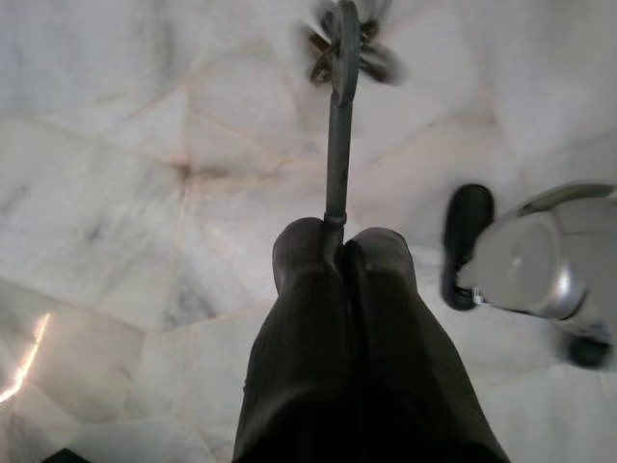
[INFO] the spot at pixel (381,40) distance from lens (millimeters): 582
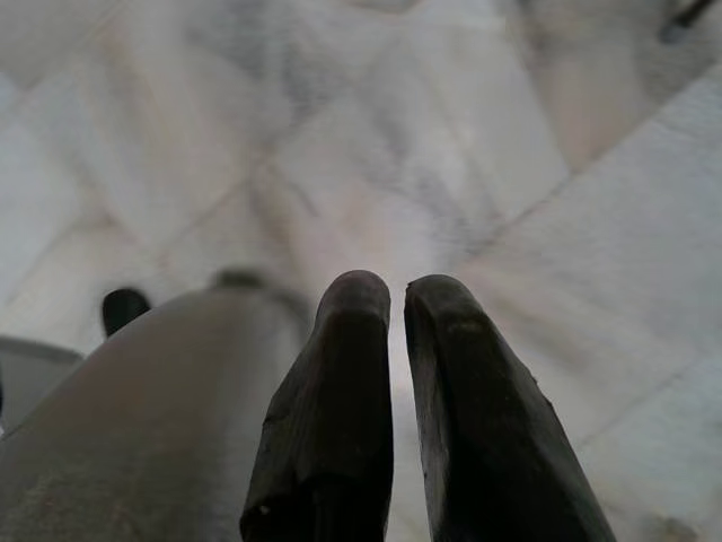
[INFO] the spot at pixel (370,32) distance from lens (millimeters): 611
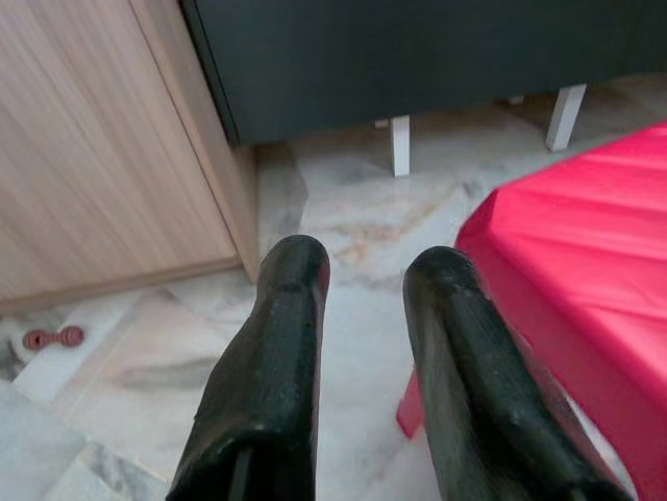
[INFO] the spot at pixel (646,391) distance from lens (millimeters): 215
